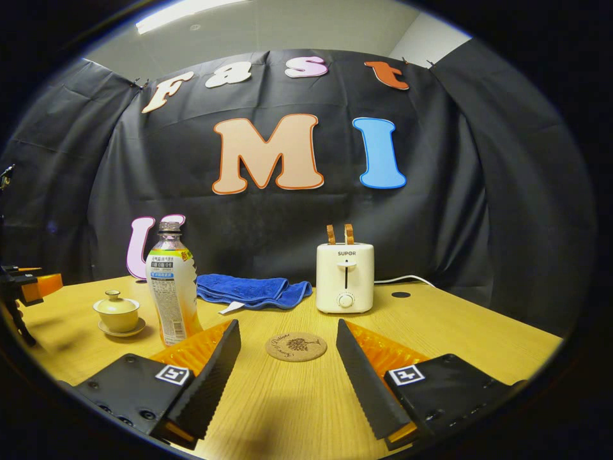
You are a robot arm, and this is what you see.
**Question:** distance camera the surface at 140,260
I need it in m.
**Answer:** Along the camera's viewing axis, the surface at 140,260 is 0.722 m out.

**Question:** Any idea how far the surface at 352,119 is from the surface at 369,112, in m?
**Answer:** In the real scene, the surface at 352,119 and the surface at 369,112 are separated by 0.100 m, point to point.

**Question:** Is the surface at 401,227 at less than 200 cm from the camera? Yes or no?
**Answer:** Yes.

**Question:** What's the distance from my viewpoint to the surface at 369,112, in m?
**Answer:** The z-distance from the camera to the surface at 369,112 is 0.749 m.

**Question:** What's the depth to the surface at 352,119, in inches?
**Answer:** Seen from the camera, the surface at 352,119 lies at a depth of 29.6 in.

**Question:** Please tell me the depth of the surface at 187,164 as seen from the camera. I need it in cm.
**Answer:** The surface at 187,164 has a depth from the camera of 77.2 cm.

